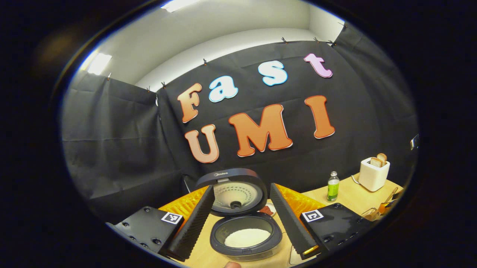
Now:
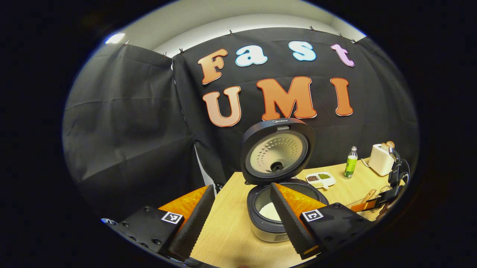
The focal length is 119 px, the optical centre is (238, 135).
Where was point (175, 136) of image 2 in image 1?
[164, 171]
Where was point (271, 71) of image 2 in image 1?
[243, 103]
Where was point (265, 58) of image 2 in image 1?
[236, 89]
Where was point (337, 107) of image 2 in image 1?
[315, 129]
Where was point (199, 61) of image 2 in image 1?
[178, 98]
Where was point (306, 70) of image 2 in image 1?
[277, 96]
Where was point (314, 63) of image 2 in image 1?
[286, 84]
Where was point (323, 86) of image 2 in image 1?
[297, 110]
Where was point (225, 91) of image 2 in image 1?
[202, 130]
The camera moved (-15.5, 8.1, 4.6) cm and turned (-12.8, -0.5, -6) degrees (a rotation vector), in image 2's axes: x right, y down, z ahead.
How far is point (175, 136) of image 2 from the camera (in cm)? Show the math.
In image 1: (164, 171)
Lens distortion: too large to triangulate
Depth by eye ≈ 85.2 cm
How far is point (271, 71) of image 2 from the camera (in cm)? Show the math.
In image 1: (243, 103)
Lens distortion: too large to triangulate
Depth by eye ≈ 66.7 cm
